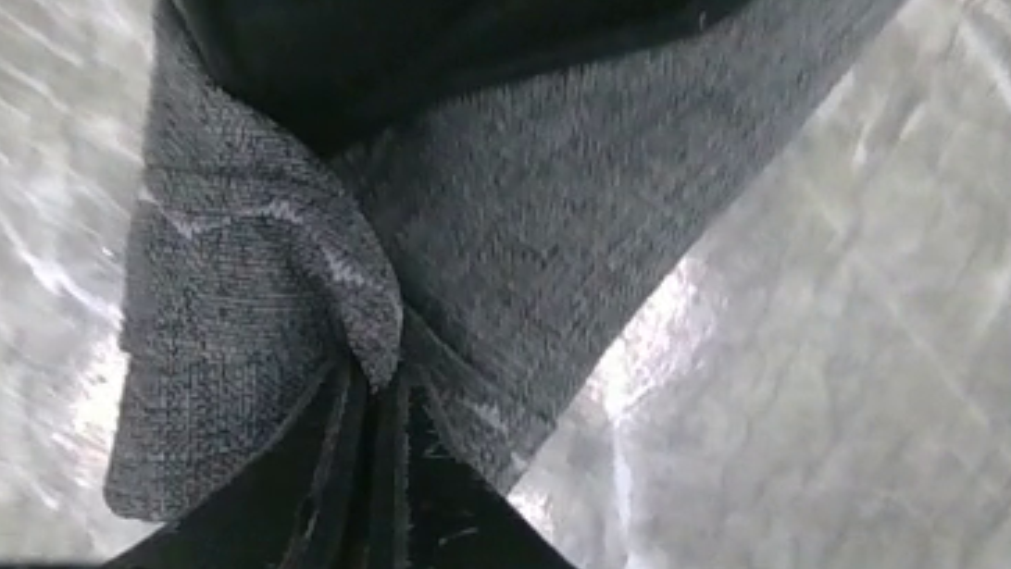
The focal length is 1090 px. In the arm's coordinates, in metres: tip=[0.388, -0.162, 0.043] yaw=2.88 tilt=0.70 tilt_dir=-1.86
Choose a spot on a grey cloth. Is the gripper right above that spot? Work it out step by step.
Grey cloth: pixel (531, 209)
Spot straight below the gripper: (388, 334)
Offset right in the image ≈ 0.022 m
Offset up in the image ≈ 0.023 m
Image right, in the arm's axes = (cos(yaw), sin(yaw)) = (cos(2.88), sin(2.88)) = (-0.966, 0.259)
Image up, in the arm's axes = (-sin(yaw), cos(yaw)) = (-0.259, -0.966)
Move = offset right × image right + offset up × image up = 0.022 × (-0.966, 0.259) + 0.023 × (-0.259, -0.966) = (-0.027, -0.017) m
Goal = tip + move = (0.388, -0.162) + (-0.027, -0.017) = (0.361, -0.179) m
Distance to move = √((-0.027)² + (-0.017)²) = 0.032 m
Lined up (within 0.02 m)? 0.032 ≥ 0.02, so no
